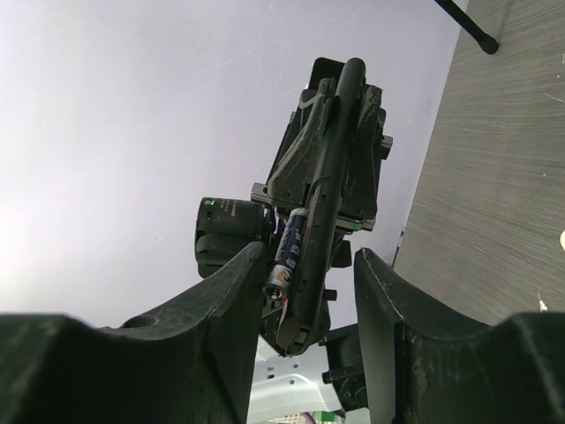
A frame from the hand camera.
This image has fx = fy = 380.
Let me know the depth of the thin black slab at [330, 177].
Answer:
About 0.156 metres
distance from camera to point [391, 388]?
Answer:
About 0.071 metres
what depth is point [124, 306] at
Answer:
About 0.717 metres
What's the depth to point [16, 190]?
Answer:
About 0.659 metres
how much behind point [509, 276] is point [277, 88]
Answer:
About 0.270 metres
